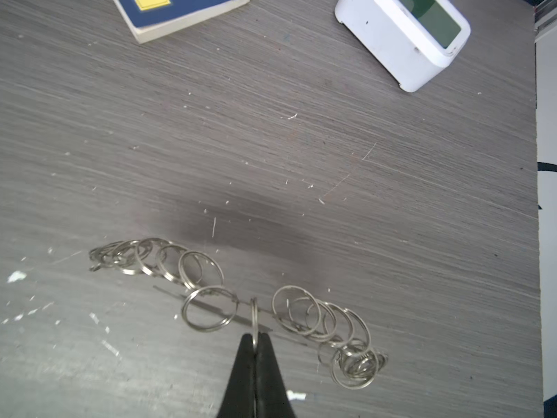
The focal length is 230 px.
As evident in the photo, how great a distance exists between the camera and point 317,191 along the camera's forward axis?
24.4 centimetres

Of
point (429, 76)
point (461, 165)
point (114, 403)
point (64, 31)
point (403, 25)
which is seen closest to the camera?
point (114, 403)

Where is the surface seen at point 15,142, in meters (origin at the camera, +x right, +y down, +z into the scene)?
(-0.219, -0.052, 0.173)

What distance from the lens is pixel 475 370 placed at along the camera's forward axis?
25.9 cm

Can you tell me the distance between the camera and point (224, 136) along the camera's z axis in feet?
0.74

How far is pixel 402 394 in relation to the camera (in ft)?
0.76

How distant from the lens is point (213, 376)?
0.19 m

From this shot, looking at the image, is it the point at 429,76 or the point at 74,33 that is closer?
the point at 74,33

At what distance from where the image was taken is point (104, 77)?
20.2cm

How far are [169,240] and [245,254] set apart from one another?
0.07 m

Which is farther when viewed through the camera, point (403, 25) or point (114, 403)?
point (403, 25)

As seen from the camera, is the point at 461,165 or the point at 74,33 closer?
the point at 74,33

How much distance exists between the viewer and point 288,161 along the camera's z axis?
0.788 feet

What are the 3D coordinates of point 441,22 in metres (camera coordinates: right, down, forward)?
(0.167, -0.181, 0.264)

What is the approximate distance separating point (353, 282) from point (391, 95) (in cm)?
21.0

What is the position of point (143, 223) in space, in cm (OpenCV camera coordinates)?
(-11.8, 1.2, 19.1)

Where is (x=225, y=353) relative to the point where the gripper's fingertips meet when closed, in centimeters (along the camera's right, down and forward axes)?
(-3.5, 6.3, 9.9)

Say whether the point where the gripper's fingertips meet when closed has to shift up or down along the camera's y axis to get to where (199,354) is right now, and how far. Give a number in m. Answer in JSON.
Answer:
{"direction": "down", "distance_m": 0.062}

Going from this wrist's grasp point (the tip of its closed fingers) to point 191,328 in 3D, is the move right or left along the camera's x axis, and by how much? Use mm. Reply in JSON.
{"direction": "left", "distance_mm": 63}

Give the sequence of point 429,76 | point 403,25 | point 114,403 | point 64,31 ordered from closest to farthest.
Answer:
point 114,403, point 64,31, point 403,25, point 429,76

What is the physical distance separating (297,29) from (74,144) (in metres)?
0.26

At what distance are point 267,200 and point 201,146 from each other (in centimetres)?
7.9

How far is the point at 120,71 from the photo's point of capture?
0.21 meters

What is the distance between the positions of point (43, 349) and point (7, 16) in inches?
10.70

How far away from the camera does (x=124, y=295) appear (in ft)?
0.58

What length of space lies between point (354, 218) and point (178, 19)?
25.4 cm

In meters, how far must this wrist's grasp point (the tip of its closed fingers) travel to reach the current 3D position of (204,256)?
0.12
